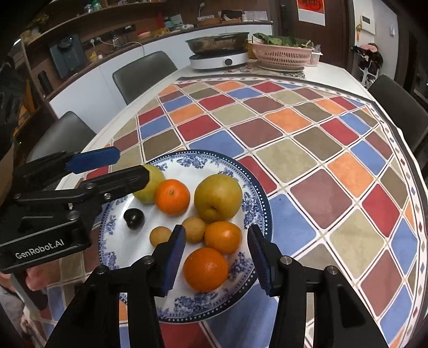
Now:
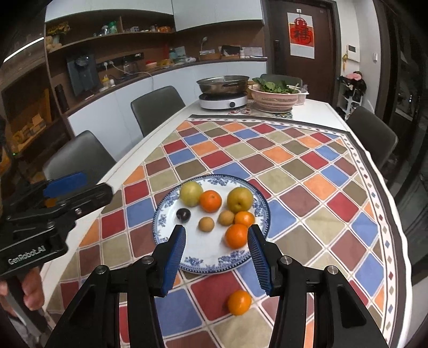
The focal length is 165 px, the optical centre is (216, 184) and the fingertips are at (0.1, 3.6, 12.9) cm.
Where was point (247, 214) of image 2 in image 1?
[227, 227]
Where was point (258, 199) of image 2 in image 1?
[252, 194]
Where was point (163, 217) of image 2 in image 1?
[112, 220]
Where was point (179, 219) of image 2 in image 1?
[127, 226]
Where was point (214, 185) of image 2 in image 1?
[186, 167]
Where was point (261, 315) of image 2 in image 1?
out of view
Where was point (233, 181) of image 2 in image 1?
[214, 160]
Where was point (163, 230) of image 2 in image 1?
[109, 240]
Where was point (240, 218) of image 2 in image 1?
[215, 233]
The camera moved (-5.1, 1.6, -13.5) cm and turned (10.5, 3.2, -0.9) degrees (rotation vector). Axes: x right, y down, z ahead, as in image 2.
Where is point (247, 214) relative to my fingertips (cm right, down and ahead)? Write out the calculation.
In image 1: (227, 227)
Lens distortion: small
Without the rotation = (227, 227) rotated by (-10.5, -3.2, 0.9) degrees = (217, 261)
Disparity in y = 261 - 214 = 47 px
Pixels from centre = 261 - 184 = 77 px
Depth = (focal length * move down - pixels from centre * move ahead) / disparity = (165 * 1.6 - 77 * (-13.5)) / 47 = (264 - (-1039.5)) / 47 = 1303.5 / 47 = 27.7 cm
Right of the camera = (x - centre x) * depth / focal length = (247 - 216) * 27.7 / 165 = 5.2 cm
Down from the camera = (y - centre y) * depth / focal length = (214 - 184) * 27.7 / 165 = 5.0 cm
Offset = (right, down, depth) - fingertips = (5.2, 5.0, 27.7) - (0.1, 3.6, 12.9) = (5.1, 1.4, 14.8) cm
Between the fingers? no
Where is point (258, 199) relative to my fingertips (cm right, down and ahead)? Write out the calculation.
In image 1: (252, 194)
Lens distortion: small
Without the rotation = (252, 194) rotated by (-10.5, -3.2, 0.9) degrees = (243, 225)
Disparity in y = 225 - 199 = 26 px
Pixels from centre = 225 - 184 = 41 px
Depth = (focal length * move down - pixels from centre * move ahead) / disparity = (165 * 1.6 - 41 * (-13.5)) / 26 = (264 - (-553.5)) / 26 = 817.5 / 26 = 31.4 cm
Right of the camera ≈ 8.2 cm
Down from the camera ≈ 2.9 cm
Offset = (right, down, depth) - fingertips = (8.2, 2.9, 31.4) - (0.1, 3.6, 12.9) = (8.1, -0.7, 18.5) cm
Between the fingers? no
